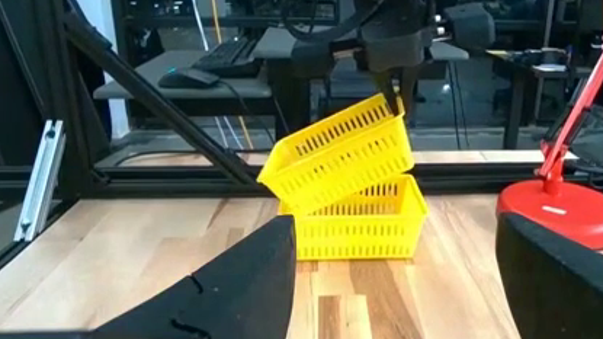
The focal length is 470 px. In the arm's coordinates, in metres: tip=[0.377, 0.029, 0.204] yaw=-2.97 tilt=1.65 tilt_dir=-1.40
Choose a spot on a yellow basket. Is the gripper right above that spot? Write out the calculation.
Yellow basket: pixel (337, 150)
Where the gripper would land: below the image
Offset right in the image ≈ -0.029 m
Offset up in the image ≈ 0.330 m
Image right, in the arm's axes = (cos(yaw), sin(yaw)) = (cos(-2.97), sin(-2.97)) = (-0.985, -0.171)
Image up, in the arm's axes = (-sin(yaw), cos(yaw)) = (0.171, -0.985)
Move = offset right * image right + offset up * image up = -0.029 * (-0.985, -0.171) + 0.330 * (0.171, -0.985) = (0.085, -0.320) m
Goal = tip + move = (0.377, 0.029) + (0.085, -0.320) = (0.462, -0.291) m
Length of the move = sqrt(0.085^2 + (-0.320)^2) = 0.331 m
Lined up (within 0.02 m)? 0.331 >= 0.02, so no
